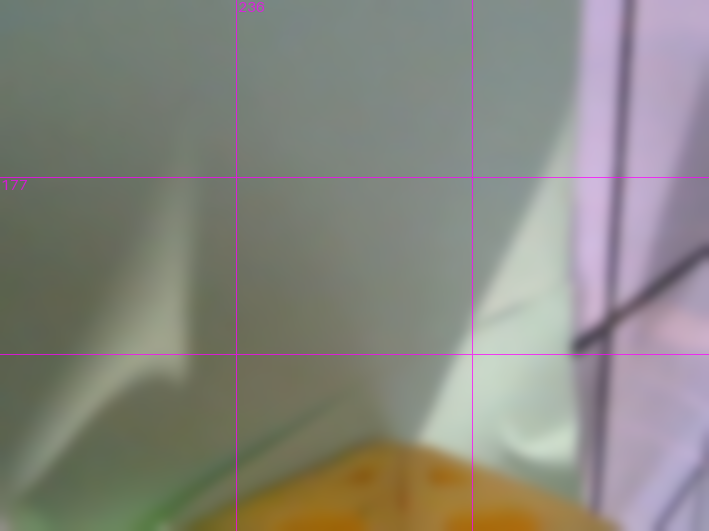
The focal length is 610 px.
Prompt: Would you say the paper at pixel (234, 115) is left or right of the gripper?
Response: Horizontally, the paper at pixel (234, 115) is offset from the gripper to the left.

